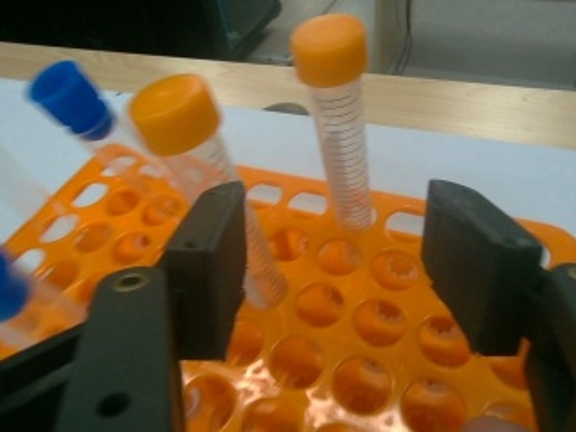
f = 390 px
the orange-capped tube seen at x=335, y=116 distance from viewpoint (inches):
5
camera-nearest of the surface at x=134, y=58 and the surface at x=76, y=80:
surface at x=76, y=80
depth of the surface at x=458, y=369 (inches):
5
